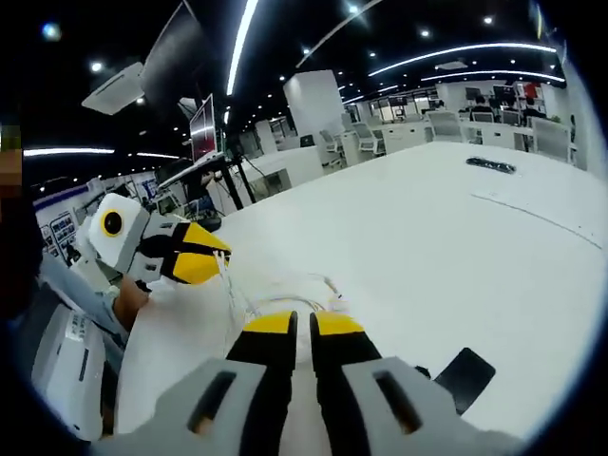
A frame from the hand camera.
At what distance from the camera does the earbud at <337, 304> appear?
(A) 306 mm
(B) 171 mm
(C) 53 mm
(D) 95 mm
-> (B)
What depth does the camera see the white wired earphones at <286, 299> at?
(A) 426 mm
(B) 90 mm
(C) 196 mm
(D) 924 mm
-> (C)
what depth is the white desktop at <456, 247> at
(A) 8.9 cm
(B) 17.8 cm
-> (B)
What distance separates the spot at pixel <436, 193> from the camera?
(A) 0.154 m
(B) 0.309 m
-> (B)
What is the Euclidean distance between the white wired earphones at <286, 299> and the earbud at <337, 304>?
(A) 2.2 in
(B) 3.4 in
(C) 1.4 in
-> (A)
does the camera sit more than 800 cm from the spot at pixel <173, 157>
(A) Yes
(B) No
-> (B)
